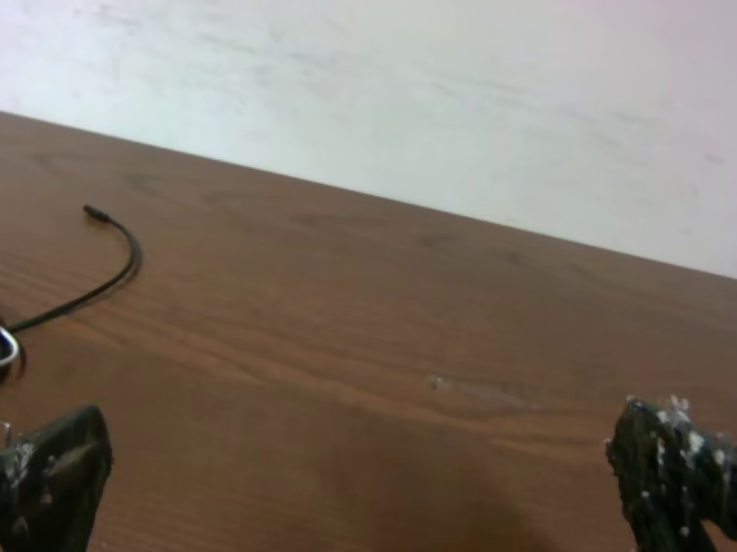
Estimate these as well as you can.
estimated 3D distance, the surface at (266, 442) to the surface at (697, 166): 21 inches
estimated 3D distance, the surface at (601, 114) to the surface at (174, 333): 19 inches
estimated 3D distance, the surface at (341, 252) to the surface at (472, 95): 9 inches
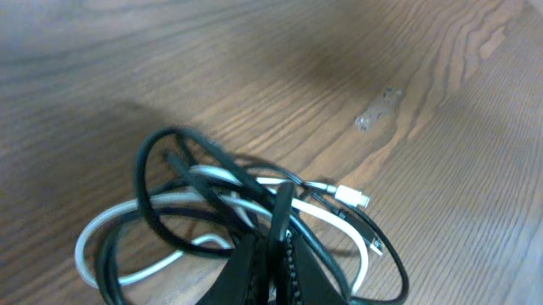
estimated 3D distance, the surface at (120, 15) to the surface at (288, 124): 6 inches
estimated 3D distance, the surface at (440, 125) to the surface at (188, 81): 10 inches
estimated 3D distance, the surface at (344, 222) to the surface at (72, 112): 8 inches
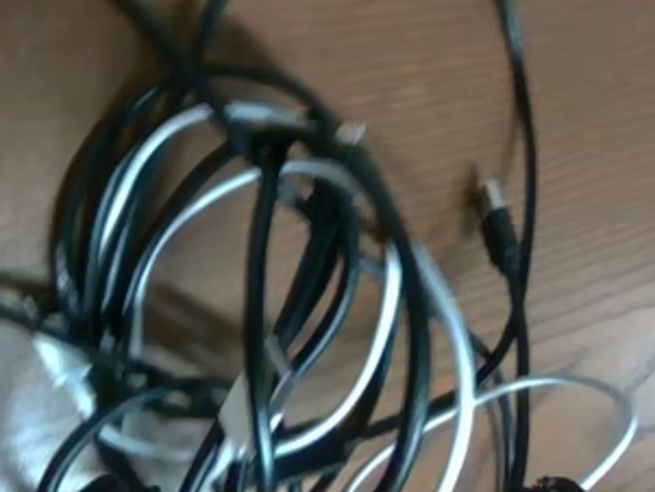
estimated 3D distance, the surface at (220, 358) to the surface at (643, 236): 8 inches
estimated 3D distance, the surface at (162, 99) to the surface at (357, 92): 3 inches
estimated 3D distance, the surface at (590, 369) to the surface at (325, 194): 8 inches
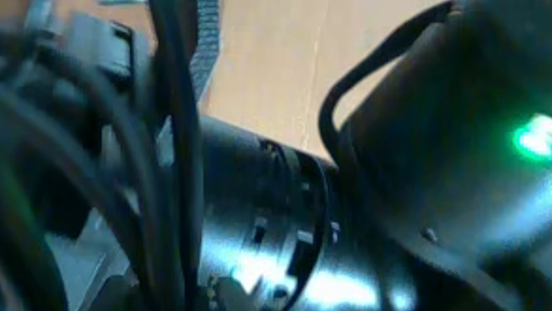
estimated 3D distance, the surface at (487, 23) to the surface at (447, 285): 3 inches
